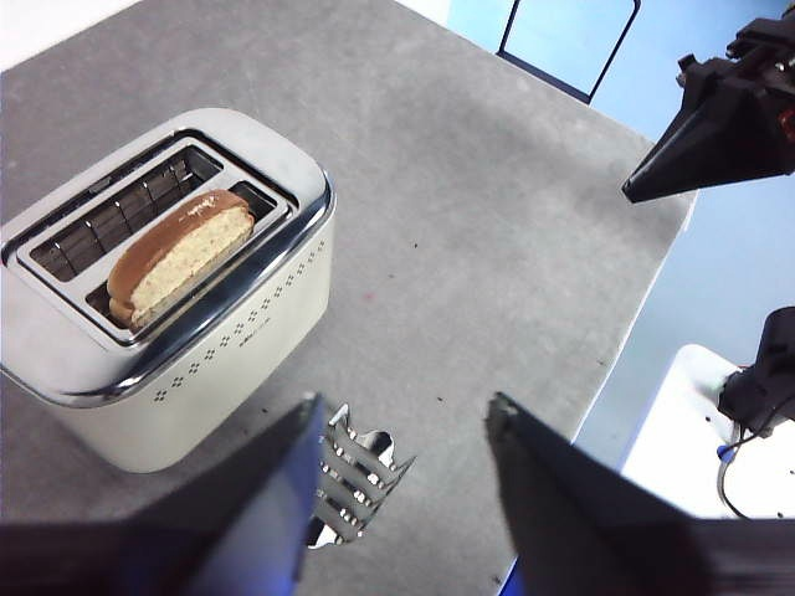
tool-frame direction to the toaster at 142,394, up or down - Down.
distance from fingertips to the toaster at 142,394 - 276 mm.
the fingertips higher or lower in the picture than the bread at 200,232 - Lower.
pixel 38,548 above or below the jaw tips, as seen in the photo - Below.
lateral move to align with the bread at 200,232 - 127 mm left.
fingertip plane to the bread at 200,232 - 226 mm.
